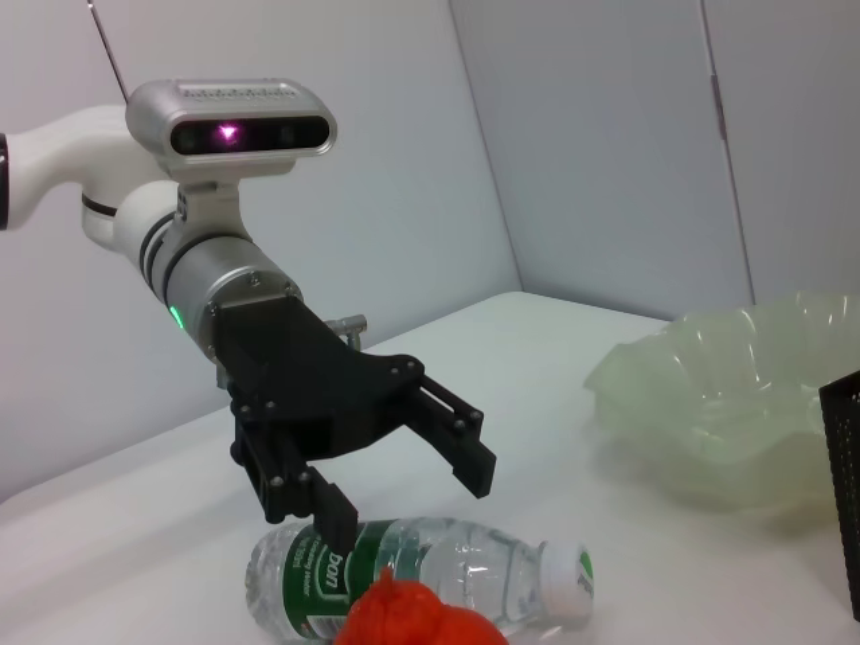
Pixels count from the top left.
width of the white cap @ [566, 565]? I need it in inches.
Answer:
1.0
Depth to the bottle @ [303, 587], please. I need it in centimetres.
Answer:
38.9
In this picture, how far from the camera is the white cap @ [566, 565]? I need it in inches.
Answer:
14.3
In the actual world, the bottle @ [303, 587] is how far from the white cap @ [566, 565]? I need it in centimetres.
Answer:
12.5
